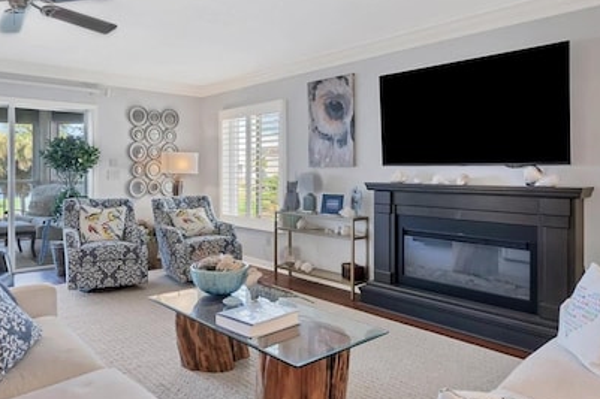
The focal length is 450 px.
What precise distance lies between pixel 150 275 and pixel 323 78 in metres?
2.94

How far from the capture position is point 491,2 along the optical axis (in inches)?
134

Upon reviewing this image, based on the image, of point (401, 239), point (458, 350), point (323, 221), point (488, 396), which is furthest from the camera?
point (323, 221)

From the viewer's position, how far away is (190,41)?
13.3ft

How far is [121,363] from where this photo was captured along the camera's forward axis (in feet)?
9.01

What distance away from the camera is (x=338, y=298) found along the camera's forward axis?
4375mm

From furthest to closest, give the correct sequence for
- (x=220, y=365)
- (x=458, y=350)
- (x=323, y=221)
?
(x=323, y=221) > (x=458, y=350) > (x=220, y=365)

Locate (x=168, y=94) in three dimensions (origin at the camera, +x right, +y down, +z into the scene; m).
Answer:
(-1.84, -1.46, 6.00)

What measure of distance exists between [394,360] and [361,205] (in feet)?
6.04

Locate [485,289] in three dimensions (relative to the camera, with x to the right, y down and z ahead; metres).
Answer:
(1.42, 0.69, 3.75)

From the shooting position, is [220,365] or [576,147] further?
[576,147]

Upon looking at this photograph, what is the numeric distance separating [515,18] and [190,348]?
10.8 ft

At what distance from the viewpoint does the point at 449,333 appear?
11.6 feet

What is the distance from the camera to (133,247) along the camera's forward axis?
14.6ft

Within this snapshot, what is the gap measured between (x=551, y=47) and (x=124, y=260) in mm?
4021

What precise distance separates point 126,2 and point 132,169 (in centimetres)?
301

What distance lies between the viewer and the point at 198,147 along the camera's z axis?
6.43 meters

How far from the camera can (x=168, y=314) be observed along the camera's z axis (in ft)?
11.9

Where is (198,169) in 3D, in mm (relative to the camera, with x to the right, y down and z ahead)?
(-1459, -428, 6230)

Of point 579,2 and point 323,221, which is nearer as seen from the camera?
point 579,2

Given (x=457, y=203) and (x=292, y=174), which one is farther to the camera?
(x=292, y=174)

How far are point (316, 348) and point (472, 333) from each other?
1.90 m

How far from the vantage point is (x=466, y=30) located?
3.78 meters
